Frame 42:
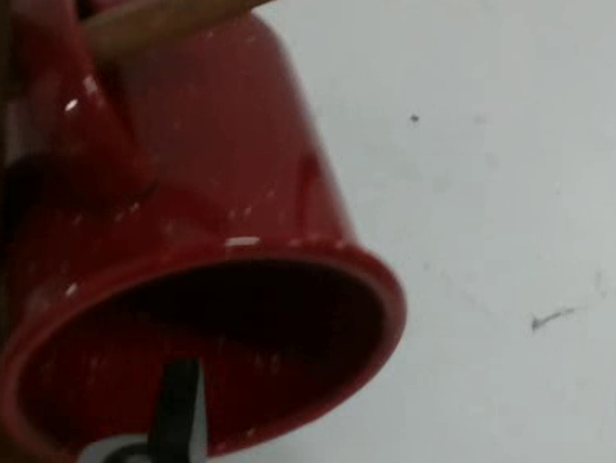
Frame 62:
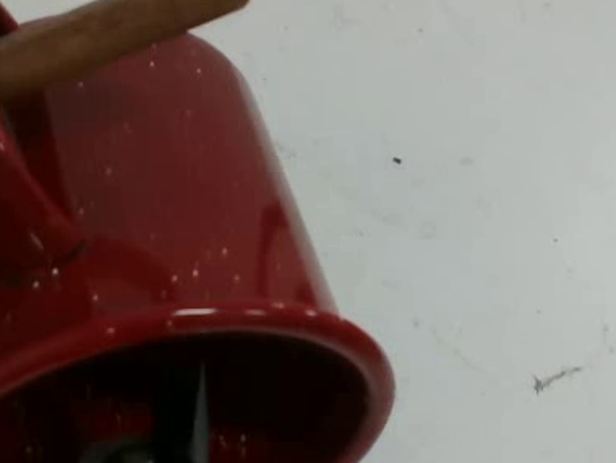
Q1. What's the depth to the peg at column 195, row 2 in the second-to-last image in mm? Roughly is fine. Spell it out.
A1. One hundred eighty-three millimetres.

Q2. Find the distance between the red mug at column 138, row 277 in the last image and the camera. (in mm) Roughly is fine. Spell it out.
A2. One hundred fifty-nine millimetres.

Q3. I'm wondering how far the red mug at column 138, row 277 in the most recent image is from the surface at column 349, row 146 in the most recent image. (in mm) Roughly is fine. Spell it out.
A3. Two hundred twenty-three millimetres.

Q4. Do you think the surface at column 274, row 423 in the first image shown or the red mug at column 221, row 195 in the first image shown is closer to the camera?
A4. The red mug at column 221, row 195 in the first image shown.

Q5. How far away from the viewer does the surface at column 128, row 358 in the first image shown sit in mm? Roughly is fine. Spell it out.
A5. Two hundred sixty-eight millimetres.

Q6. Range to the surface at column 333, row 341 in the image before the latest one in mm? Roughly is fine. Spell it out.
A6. Two hundred fifty-eight millimetres.

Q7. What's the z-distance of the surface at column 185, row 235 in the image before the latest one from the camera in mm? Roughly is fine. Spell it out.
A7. One hundred ninety-one millimetres.

